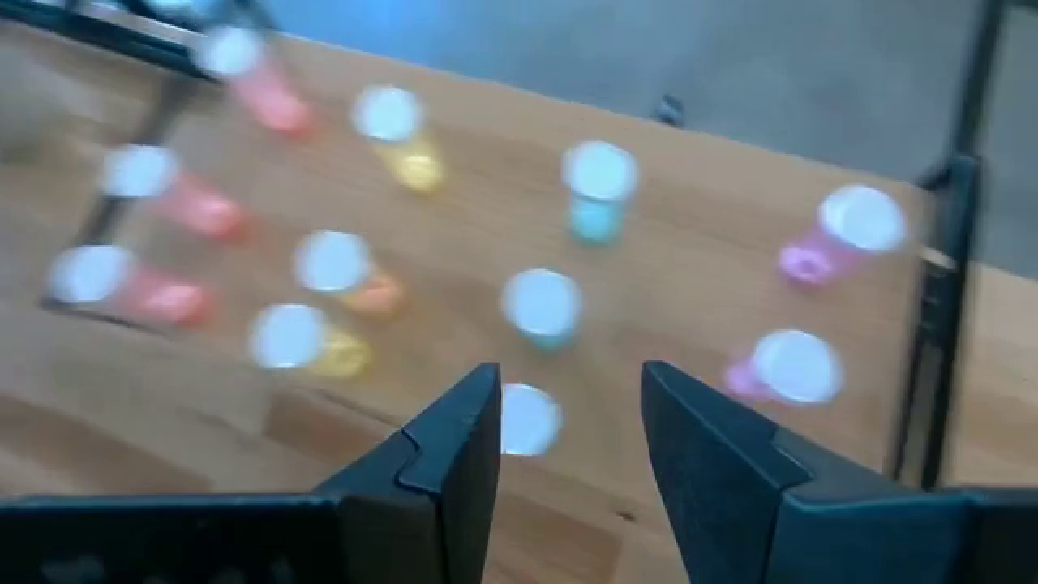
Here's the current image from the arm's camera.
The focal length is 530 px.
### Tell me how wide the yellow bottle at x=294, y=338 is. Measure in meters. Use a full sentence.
The width across the yellow bottle at x=294, y=338 works out to 0.025 meters.

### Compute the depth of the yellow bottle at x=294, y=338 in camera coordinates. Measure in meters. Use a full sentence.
The depth of the yellow bottle at x=294, y=338 is 0.212 meters.

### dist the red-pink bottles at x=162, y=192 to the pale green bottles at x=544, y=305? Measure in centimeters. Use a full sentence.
Going straight from the red-pink bottles at x=162, y=192 to the pale green bottles at x=544, y=305 covers 18.4 centimeters.

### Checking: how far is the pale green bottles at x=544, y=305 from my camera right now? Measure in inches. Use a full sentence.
The camera is separated from the pale green bottles at x=544, y=305 by 8.2 inches.

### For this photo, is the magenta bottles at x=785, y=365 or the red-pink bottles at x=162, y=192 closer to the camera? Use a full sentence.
Between the magenta bottles at x=785, y=365 and the red-pink bottles at x=162, y=192, the one that comes first in depth is the magenta bottles.

